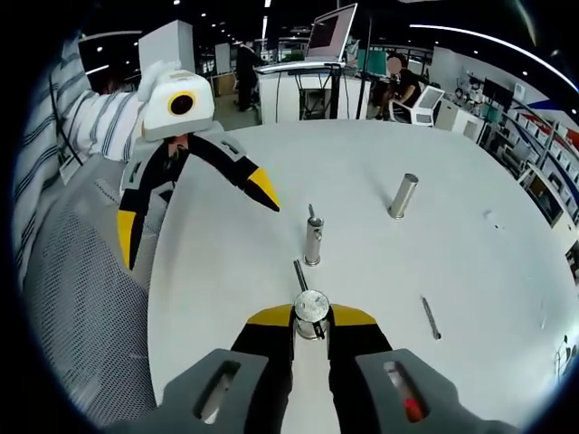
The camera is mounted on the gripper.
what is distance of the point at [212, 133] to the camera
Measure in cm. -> 18.3 cm
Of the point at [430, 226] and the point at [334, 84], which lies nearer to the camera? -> the point at [430, 226]
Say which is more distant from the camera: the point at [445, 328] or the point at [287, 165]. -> the point at [287, 165]
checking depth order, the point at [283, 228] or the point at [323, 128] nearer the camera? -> the point at [283, 228]
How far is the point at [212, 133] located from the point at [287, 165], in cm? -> 16.3 cm
